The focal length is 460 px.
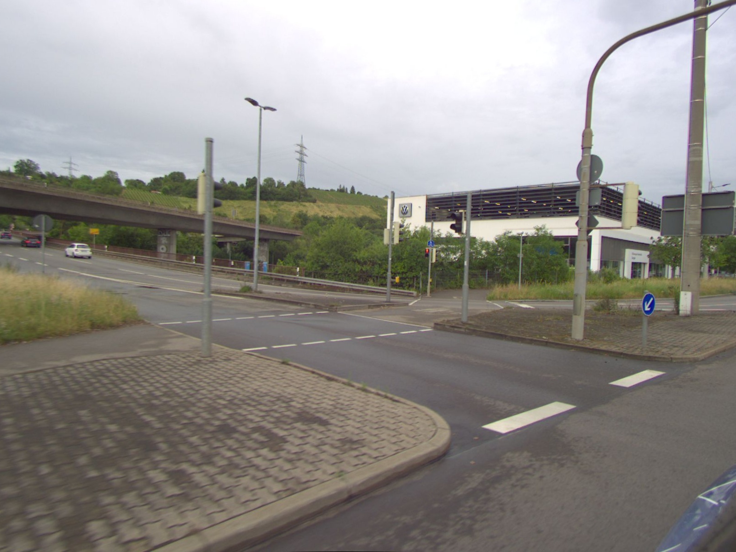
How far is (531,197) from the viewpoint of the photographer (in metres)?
68.8

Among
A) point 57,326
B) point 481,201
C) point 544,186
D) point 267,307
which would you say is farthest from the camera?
point 481,201

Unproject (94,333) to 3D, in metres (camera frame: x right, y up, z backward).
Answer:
(-5.48, -1.10, -8.91)

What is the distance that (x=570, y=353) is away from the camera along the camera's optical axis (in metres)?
8.55

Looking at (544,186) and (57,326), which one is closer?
(57,326)

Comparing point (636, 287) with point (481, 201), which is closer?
point (636, 287)

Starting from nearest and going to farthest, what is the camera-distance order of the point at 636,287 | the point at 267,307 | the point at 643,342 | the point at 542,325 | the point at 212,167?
1. the point at 212,167
2. the point at 643,342
3. the point at 542,325
4. the point at 267,307
5. the point at 636,287

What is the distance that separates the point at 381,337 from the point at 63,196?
266 ft

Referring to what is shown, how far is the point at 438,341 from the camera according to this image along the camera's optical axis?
9.63m

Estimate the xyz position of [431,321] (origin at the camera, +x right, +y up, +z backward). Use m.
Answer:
(1.77, -1.23, -12.92)

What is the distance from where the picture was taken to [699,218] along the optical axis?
17003mm

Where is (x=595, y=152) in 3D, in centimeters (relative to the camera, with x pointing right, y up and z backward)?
(475, 248, -978)

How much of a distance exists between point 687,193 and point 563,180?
4759 centimetres

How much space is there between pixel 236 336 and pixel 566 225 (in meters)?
60.9

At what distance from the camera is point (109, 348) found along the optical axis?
7369 millimetres

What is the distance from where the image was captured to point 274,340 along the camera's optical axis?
9.00m

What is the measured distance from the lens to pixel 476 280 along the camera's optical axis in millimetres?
34750

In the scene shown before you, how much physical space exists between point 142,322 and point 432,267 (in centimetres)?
2305

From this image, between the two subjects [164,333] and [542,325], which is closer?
[164,333]

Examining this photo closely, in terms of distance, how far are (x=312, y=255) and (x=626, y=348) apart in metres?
26.2

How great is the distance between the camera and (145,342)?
8086mm

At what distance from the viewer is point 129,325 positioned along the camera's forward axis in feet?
32.6

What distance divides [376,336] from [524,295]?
2094 cm
